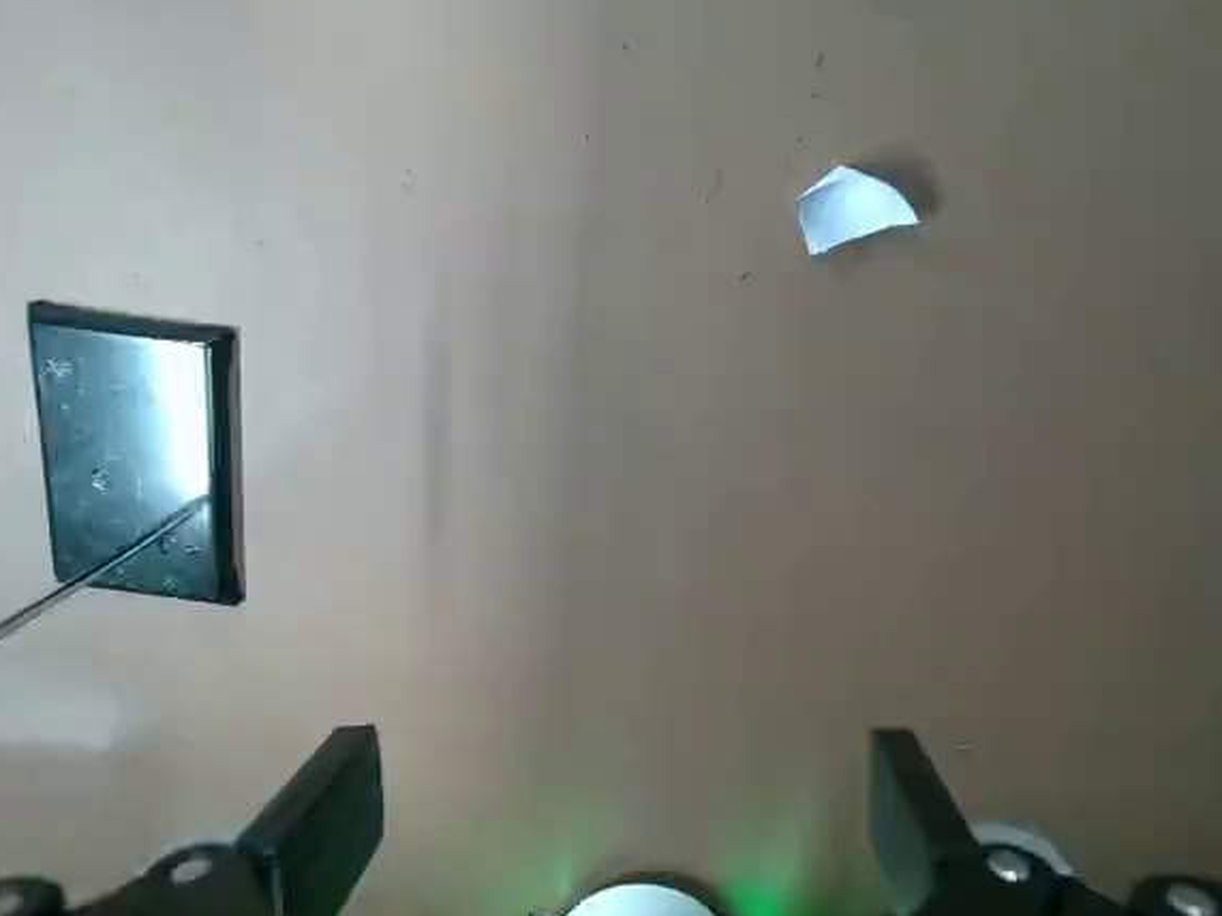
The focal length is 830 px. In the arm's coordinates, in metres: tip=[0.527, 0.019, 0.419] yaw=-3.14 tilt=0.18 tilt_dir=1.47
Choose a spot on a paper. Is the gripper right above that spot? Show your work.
Paper: at (852, 206)
Spot straight below the gripper: (677, 349)
Offset right in the picture ~ 0.110 m
Offset up in the picture ~ 0.092 m
Picture right, in the arm's axes = (cos(yaw), sin(yaw)) = (cos(-3.14), sin(-3.14)) = (-1.000, -0.002)
Picture up, in the arm's axes = (-sin(yaw), cos(yaw)) = (0.002, -1.000)
Move = offset right * picture right + offset up * picture up = 0.110 * (-1.000, -0.002) + 0.092 * (0.002, -1.000) = (-0.110, -0.092) m
Target = tip + move = (0.527, 0.019) + (-0.110, -0.092) = (0.417, -0.073) m
Distance to move = sqrt((-0.110)**2 + (-0.092)**2) = 0.143 m
Lined up (within 0.02 m)? 0.143 >= 0.02, so no
